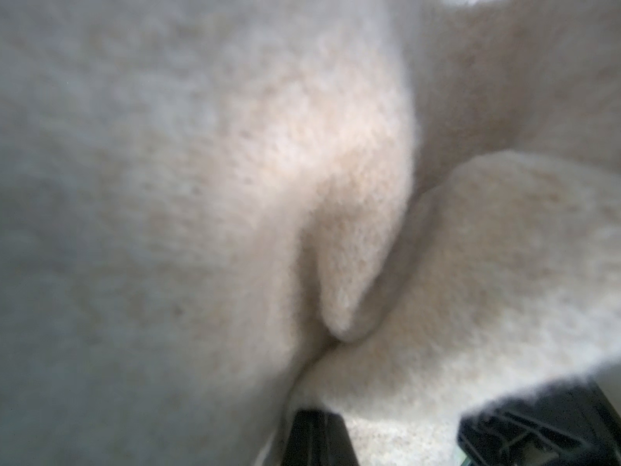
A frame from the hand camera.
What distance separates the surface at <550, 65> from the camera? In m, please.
0.067 m, roughly.
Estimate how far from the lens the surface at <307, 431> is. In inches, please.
The surface at <307, 431> sits about 2.7 in away.
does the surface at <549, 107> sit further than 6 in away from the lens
No
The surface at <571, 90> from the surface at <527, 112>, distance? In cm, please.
It's about 0.9 cm.
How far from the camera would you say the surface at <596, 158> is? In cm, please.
I'd estimate 5.6 cm.
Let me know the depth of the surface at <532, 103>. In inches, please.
The camera is 2.7 in from the surface at <532, 103>.
